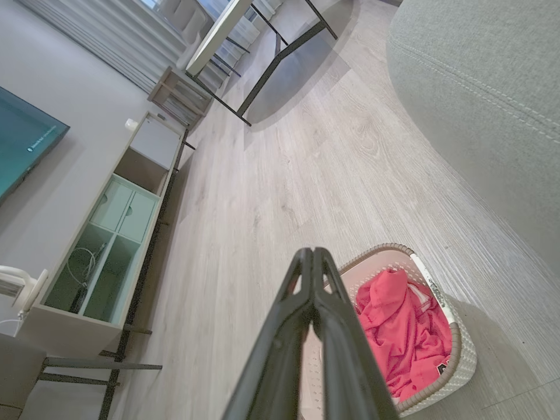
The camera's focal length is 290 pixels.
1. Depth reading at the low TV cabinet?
approximately 1.73 m
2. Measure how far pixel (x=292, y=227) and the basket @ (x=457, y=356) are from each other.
approximately 0.69 m
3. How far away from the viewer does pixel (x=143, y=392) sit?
approximately 1.29 m
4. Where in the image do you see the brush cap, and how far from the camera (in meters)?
The camera can't see the brush cap from here.
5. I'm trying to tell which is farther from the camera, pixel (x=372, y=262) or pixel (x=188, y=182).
pixel (x=188, y=182)
